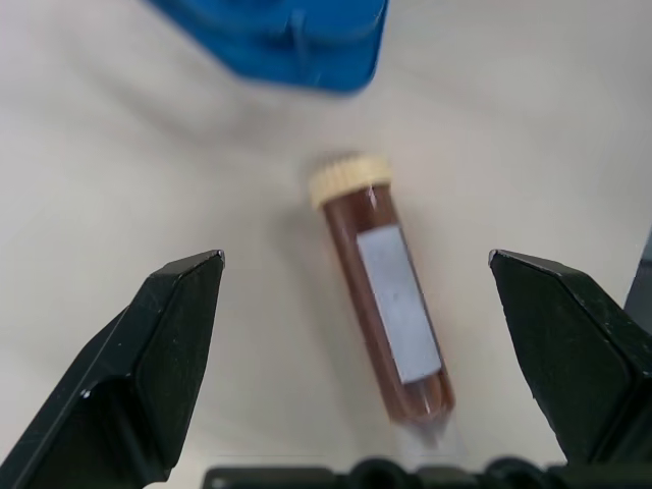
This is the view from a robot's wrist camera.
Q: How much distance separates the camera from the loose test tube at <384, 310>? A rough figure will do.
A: About 15 centimetres from the camera.
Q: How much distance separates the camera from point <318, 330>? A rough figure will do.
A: About 17 centimetres from the camera.
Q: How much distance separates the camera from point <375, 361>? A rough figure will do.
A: About 16 centimetres from the camera.
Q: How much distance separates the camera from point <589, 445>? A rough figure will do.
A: About 7 centimetres from the camera.
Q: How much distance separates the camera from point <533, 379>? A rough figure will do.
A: About 9 centimetres from the camera.
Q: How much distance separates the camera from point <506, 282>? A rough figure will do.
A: About 10 centimetres from the camera.
